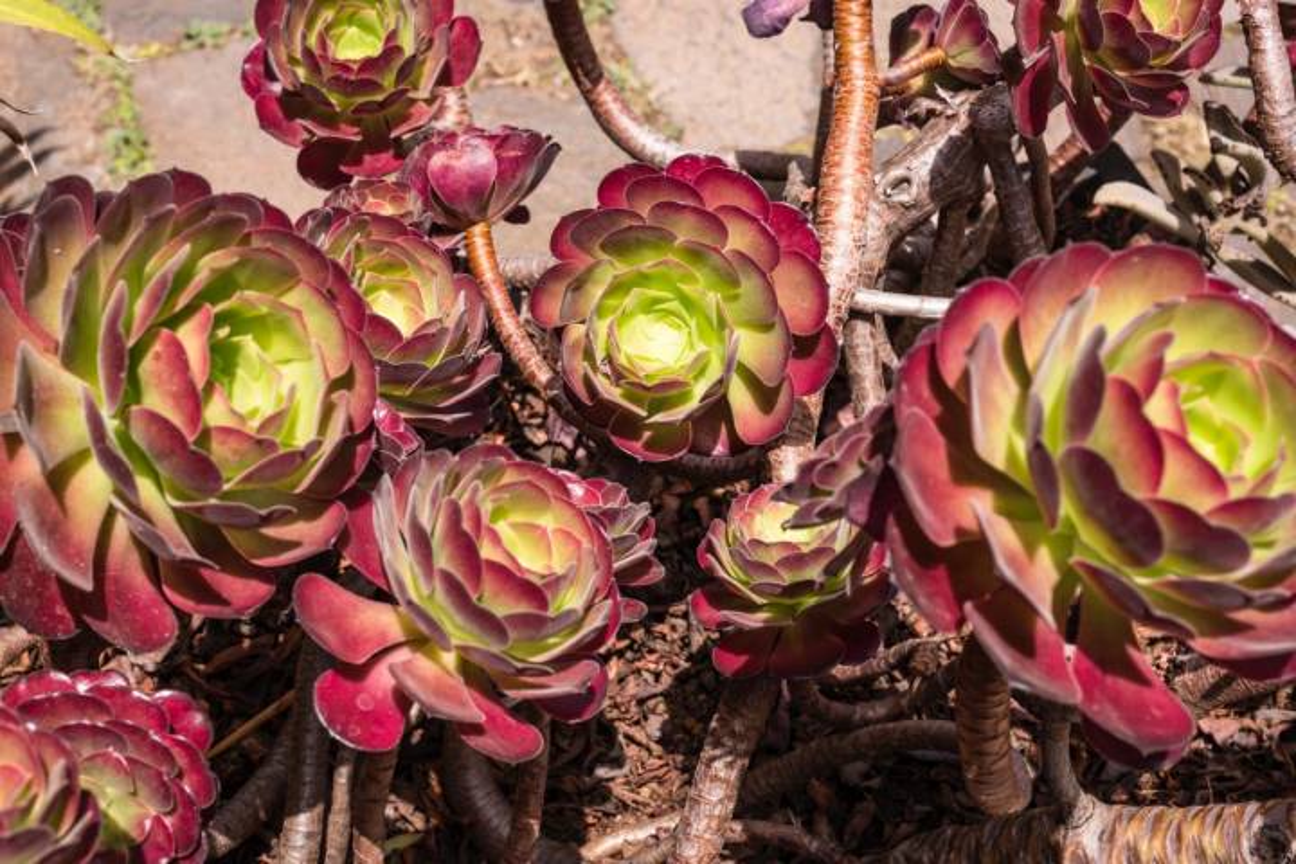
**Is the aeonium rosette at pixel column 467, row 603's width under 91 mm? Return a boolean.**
False

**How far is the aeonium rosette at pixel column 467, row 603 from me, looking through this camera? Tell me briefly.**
734 mm, roughly.

